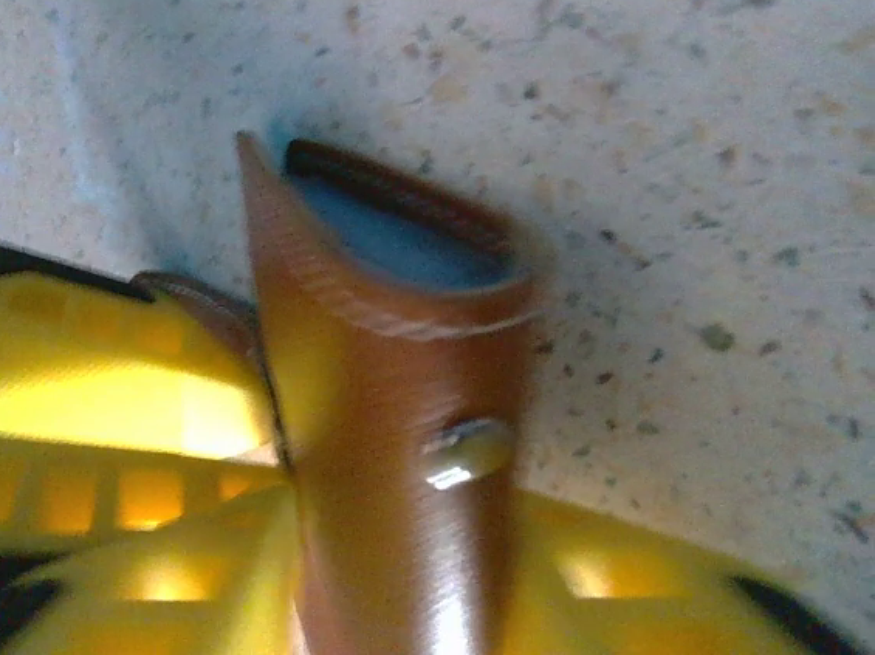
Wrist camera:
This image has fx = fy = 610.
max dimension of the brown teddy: not visible
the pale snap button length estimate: 1 cm
